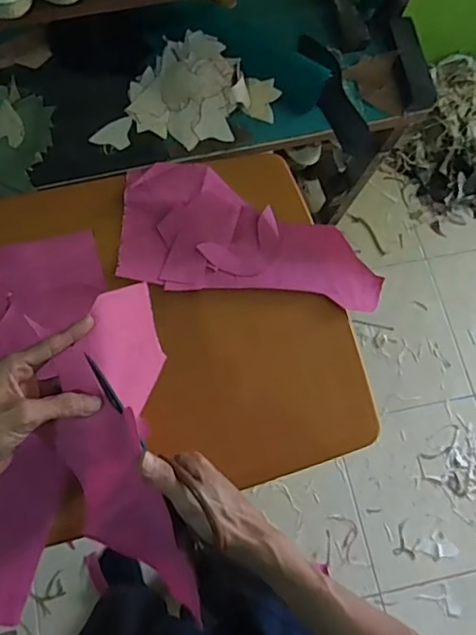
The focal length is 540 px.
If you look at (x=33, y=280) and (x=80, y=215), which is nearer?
(x=33, y=280)

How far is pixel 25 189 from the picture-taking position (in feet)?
2.890

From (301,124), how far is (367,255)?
0.681 metres

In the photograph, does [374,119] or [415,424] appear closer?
[374,119]

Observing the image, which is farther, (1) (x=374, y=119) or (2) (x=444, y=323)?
(2) (x=444, y=323)

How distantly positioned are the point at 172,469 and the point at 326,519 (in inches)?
41.68

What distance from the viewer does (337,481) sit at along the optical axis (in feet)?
4.719

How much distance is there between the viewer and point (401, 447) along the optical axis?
1.485 metres

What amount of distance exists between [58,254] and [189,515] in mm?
450

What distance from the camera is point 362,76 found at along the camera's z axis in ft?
3.424

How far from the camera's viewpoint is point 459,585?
4.655 ft

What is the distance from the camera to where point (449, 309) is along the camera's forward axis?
157.3cm

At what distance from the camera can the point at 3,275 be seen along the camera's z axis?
2.422 feet

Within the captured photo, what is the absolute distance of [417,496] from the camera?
1.458 m

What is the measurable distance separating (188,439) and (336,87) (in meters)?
0.707

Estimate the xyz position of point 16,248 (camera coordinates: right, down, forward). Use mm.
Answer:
(-321, -100, 757)

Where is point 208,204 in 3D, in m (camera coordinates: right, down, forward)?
(-0.046, -0.172, 0.808)

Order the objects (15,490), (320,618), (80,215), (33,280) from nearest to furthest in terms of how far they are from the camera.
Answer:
(320,618) < (15,490) < (33,280) < (80,215)

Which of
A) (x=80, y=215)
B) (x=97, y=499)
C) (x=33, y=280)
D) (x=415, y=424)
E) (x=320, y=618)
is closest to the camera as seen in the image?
(x=320, y=618)

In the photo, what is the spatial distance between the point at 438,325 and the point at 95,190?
41.64 inches

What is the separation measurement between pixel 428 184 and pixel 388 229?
0.208m

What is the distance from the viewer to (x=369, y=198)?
5.359ft

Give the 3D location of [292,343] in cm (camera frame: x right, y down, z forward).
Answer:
(7.2, 3.4, 75.8)
